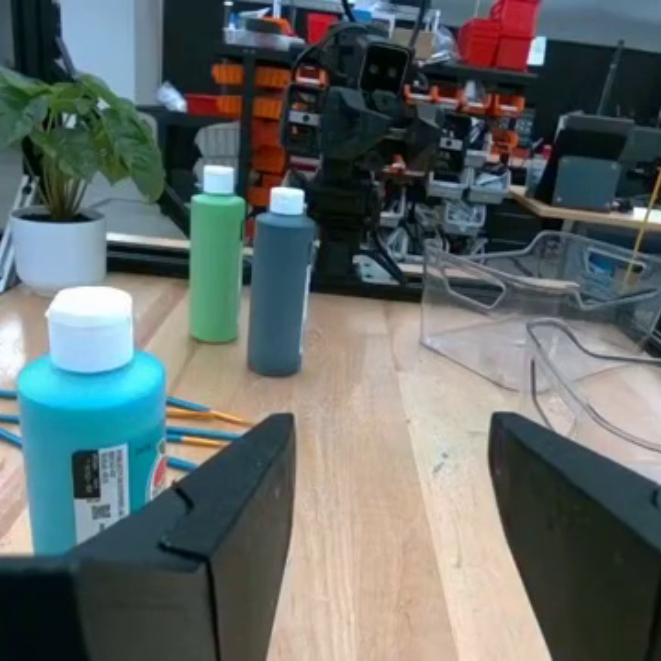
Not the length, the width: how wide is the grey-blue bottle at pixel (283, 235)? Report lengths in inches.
1.9 in
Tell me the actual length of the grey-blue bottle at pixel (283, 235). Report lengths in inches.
6.4 in
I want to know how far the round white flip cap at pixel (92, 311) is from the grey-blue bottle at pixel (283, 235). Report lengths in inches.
11.5 in
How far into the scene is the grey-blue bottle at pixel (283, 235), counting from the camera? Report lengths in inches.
18.7 in
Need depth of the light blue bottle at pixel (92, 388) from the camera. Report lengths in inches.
7.7 in
